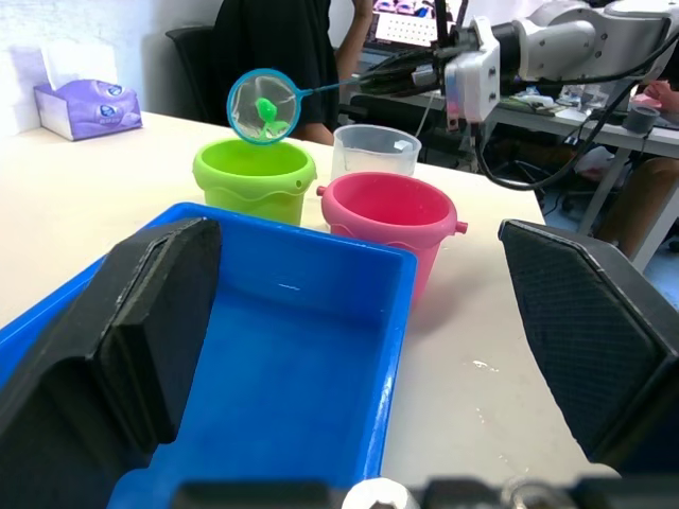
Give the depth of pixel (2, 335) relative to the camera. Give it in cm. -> 19.6 centimeters
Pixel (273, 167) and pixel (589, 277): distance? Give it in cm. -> 38.7 centimeters
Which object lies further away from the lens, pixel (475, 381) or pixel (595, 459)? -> pixel (475, 381)
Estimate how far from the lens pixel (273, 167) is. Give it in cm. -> 42.7 centimeters
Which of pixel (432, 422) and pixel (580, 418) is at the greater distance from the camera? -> pixel (432, 422)
